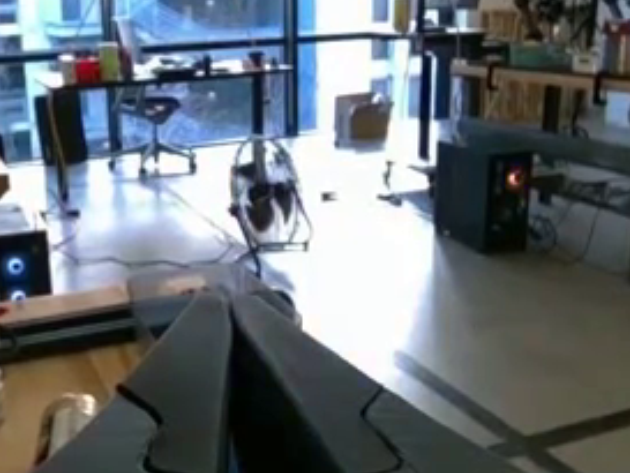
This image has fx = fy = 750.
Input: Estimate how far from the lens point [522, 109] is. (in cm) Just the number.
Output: 393.3
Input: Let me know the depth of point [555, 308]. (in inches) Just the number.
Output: 124.2
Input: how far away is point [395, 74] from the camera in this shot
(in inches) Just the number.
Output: 198.5
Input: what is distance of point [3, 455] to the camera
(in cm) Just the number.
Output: 63.1
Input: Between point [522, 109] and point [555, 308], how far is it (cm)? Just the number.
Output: 119.5
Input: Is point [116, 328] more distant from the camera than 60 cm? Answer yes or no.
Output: yes
